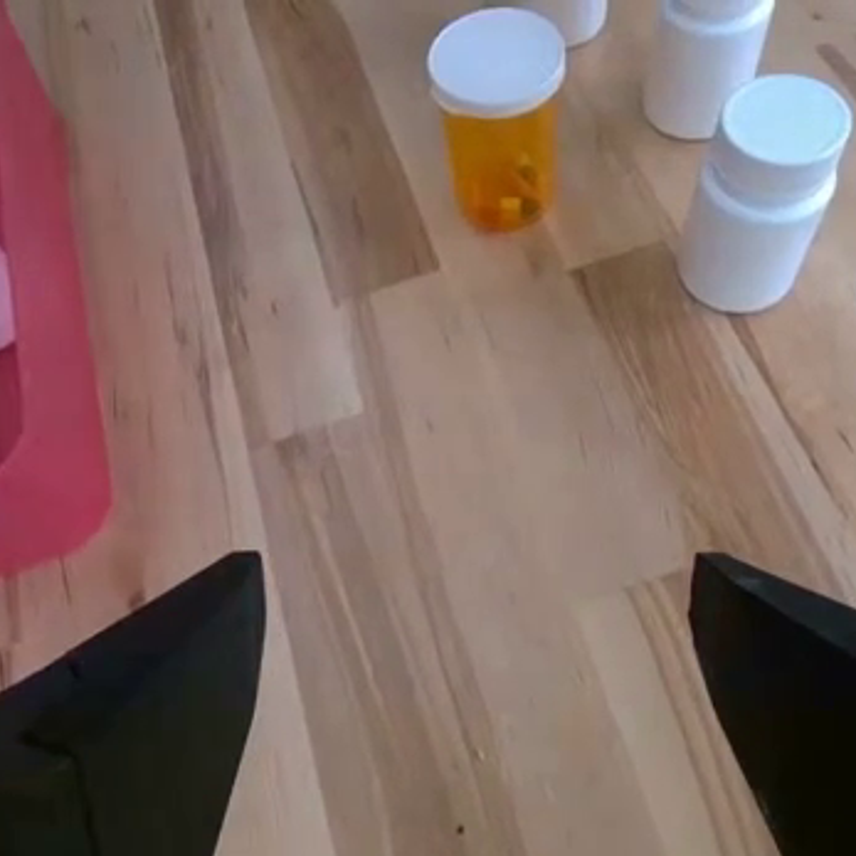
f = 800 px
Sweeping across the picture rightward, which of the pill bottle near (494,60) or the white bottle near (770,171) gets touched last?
the white bottle
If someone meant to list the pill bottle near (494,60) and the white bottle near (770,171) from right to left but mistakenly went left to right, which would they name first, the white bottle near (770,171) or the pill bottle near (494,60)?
the pill bottle
